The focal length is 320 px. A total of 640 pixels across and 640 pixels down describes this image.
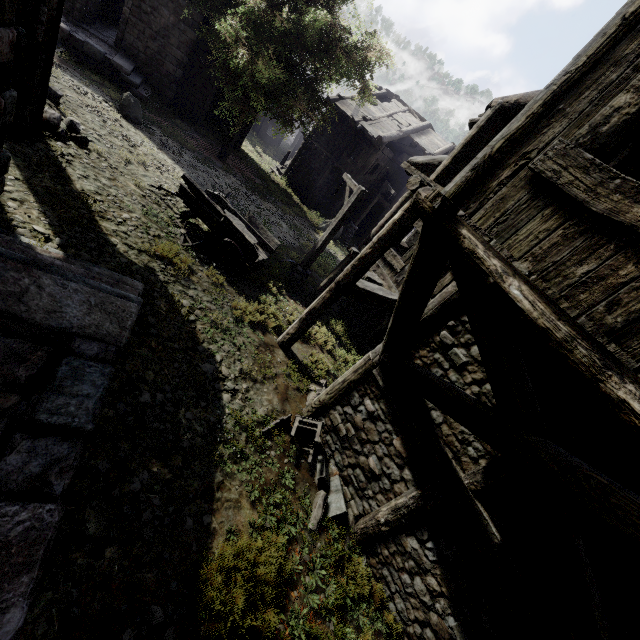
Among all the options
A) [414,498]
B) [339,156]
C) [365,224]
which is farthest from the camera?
[365,224]

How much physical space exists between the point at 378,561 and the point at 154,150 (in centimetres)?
1528

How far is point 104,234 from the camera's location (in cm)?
723

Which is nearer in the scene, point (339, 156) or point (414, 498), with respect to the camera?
point (414, 498)

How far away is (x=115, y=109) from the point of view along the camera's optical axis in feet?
44.6

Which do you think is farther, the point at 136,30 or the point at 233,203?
the point at 136,30

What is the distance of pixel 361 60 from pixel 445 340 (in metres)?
16.8

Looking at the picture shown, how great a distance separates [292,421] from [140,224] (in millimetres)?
6469

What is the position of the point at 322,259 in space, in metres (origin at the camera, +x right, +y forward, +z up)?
(0.13, 17.11, 3.23)

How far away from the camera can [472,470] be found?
16.1 feet

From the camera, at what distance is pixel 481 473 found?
476 cm

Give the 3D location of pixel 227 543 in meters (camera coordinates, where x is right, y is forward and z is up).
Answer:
(-1.20, 4.16, -2.91)

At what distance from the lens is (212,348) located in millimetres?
6977

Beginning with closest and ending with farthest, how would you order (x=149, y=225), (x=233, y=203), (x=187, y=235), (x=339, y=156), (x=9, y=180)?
(x=9, y=180) → (x=149, y=225) → (x=187, y=235) → (x=233, y=203) → (x=339, y=156)

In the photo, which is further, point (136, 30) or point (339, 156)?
point (339, 156)

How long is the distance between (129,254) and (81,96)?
32.8ft

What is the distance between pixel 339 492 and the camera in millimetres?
6180

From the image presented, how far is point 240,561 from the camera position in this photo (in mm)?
4109

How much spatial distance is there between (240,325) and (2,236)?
460cm

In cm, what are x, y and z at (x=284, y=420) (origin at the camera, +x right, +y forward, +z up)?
(-75, 673, -211)

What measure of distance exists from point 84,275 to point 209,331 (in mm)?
2688

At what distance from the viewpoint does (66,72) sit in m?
13.4

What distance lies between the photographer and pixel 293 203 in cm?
2178
